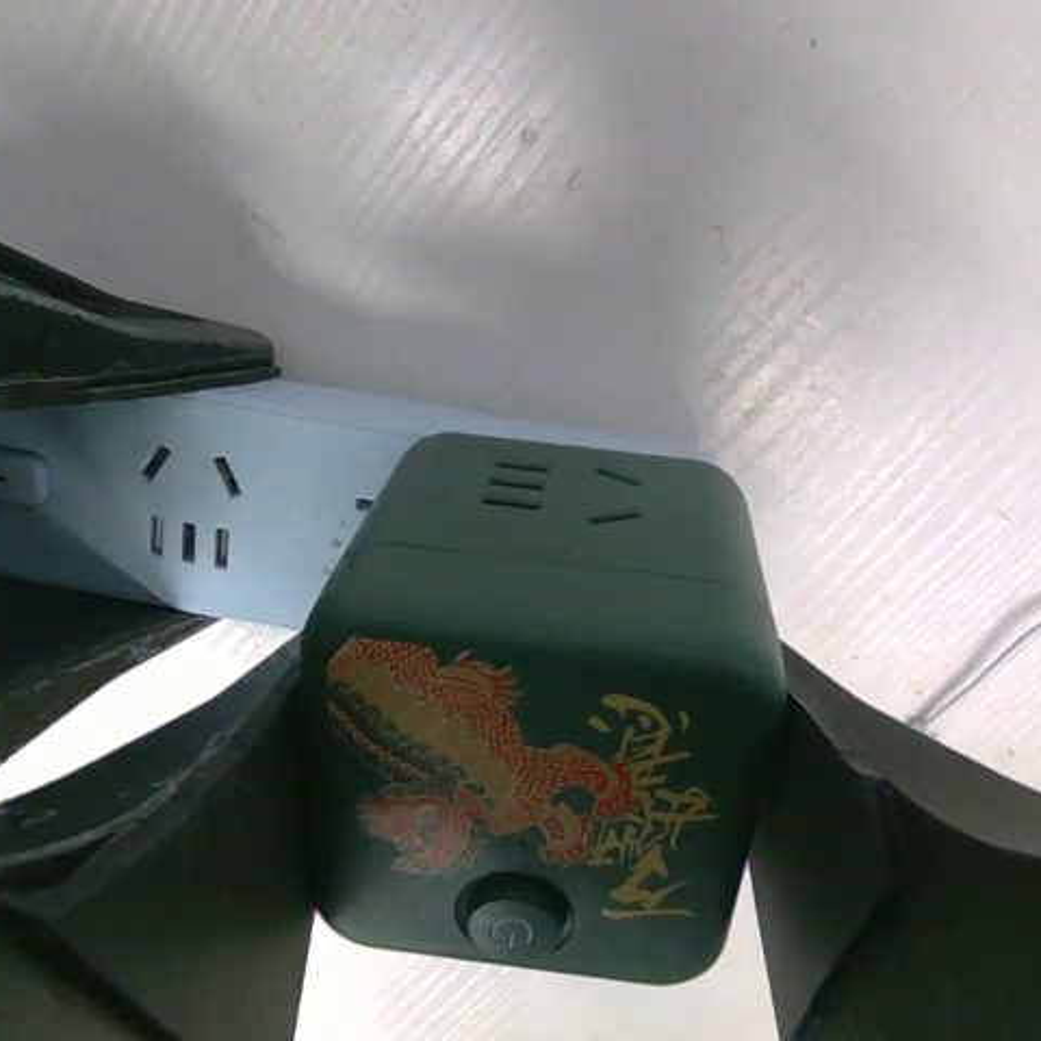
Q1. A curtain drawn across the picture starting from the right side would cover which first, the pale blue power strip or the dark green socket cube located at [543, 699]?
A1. The dark green socket cube

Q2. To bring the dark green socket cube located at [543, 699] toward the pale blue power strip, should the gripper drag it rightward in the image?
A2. No

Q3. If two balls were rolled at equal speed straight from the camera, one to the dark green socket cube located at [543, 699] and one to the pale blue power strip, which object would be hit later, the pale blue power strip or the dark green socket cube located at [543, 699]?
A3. The pale blue power strip

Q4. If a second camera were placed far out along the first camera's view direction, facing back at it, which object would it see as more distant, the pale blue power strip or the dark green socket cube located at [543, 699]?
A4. The dark green socket cube

